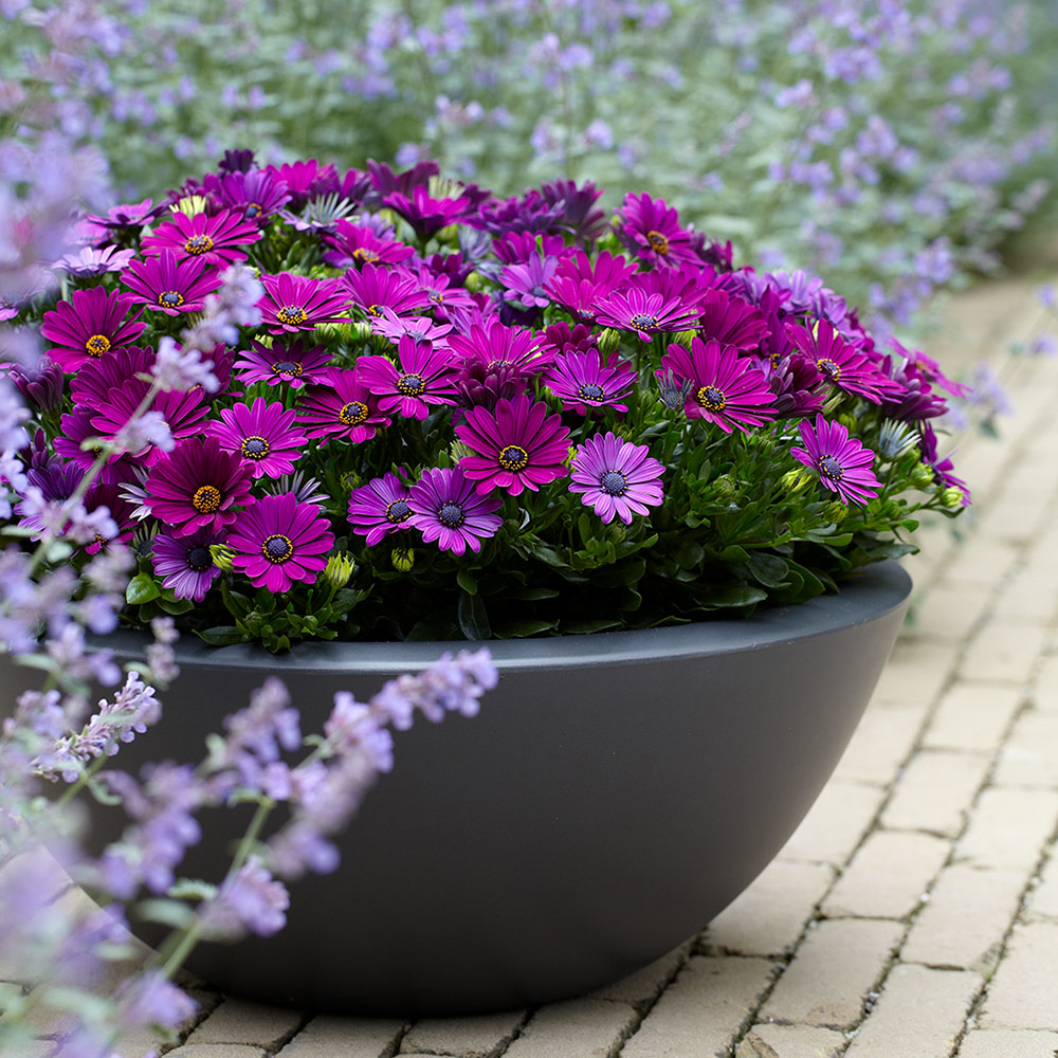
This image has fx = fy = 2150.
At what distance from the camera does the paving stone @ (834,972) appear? 156 centimetres or so.
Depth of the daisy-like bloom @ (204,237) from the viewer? Close to 141 centimetres.
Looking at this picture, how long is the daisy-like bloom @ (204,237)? I'd put the daisy-like bloom @ (204,237) at 8 centimetres.
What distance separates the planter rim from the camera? The camera is 129 centimetres from the planter rim.
